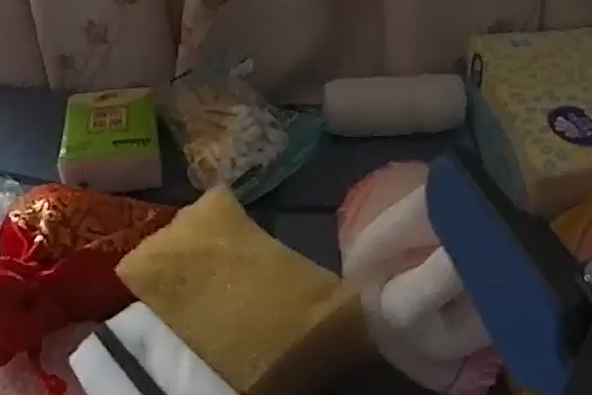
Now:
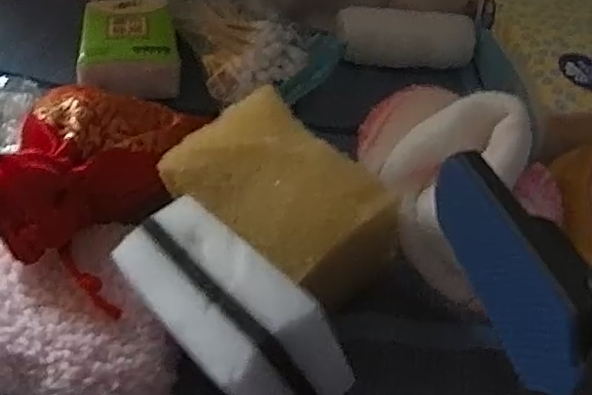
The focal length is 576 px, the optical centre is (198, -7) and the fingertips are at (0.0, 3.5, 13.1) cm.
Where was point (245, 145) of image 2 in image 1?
[199, 248]
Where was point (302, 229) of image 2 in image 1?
[255, 331]
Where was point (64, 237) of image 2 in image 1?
[33, 340]
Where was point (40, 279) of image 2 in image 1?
[11, 380]
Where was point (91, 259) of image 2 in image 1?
[57, 361]
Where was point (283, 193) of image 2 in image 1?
[236, 296]
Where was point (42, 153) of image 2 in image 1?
[10, 258]
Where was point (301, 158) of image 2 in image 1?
[254, 259]
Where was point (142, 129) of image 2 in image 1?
[113, 227]
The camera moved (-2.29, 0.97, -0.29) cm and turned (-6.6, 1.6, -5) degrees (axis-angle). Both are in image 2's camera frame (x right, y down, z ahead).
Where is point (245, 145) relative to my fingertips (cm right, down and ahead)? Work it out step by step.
In image 1: (199, 248)
Lens distortion: noticeable, but triangulation still works here
Without the rotation = (199, 248) rotated by (6.6, -1.6, 5) degrees = (165, 171)
Disparity in x = 165 - 245 = -80 px
Pixels from centre = 165 - 198 = -33 px
Depth = (focal length * move right - pixels from centre * move ahead) / disparity = (576 * (-2.29) - (-33) * (-0.29)) / (-80) = (-1319.04 - 9.57) / (-80) = -1328.61 / (-80) = 16.6 cm
Right of the camera = (x - centre x) * depth / focal length = (245 - 198) * 16.6 / 576 = 1.4 cm
Down from the camera = (y - centre y) * depth / focal length = (145 - (-7)) * 16.6 / 576 = 4.4 cm
From the fingertips = (right, down, depth) - fingertips = (1.4, 4.4, 16.6) - (0.0, 3.5, 13.1) = (1.4, 0.9, 3.5) cm
Between the fingers? no
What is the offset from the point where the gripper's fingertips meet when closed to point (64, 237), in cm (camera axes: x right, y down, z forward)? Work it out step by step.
In image 1: (33, 340)
Lens distortion: too large to triangulate
Depth ~ 16.6 cm
Right of the camera ~ -4.2 cm
Down from the camera ~ 7.7 cm
From the fingertips = (right, down, depth) - fingertips = (-4.2, 7.7, 16.6) - (0.0, 3.5, 13.1) = (-4.2, 4.2, 3.5) cm
Between the fingers? no
